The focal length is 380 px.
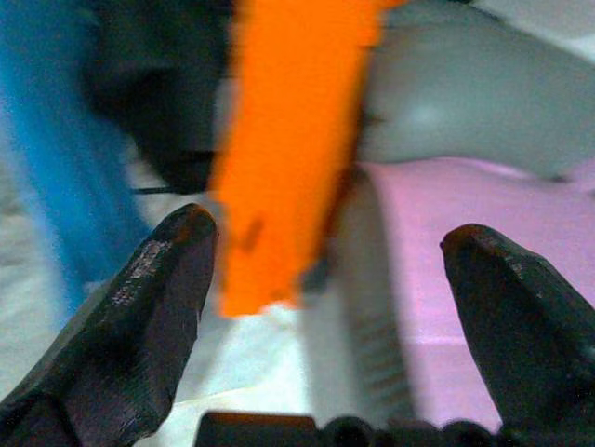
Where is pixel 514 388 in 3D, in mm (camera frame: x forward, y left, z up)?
(74, -43, -33)

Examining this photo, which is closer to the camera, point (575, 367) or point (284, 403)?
point (575, 367)

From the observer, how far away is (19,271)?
907 millimetres

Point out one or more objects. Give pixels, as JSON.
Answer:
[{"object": "orange garment", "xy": [289, 141]}]

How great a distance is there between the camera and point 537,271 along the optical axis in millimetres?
74

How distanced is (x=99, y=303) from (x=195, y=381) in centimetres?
79.4

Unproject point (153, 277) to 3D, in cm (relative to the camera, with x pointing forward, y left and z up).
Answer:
(6.6, 2.5, -1.0)

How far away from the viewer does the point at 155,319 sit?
6.4cm

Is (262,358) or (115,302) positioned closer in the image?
(115,302)

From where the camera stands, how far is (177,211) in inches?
3.85

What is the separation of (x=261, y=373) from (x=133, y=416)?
788 mm

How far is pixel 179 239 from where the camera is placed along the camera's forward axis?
0.078 meters

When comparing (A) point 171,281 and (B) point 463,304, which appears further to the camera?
(B) point 463,304

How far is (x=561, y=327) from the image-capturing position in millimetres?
63

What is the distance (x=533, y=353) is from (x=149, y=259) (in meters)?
0.074

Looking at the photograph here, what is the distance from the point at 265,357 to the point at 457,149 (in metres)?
0.569

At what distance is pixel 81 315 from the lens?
6.4 centimetres

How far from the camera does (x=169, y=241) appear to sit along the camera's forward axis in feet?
0.252
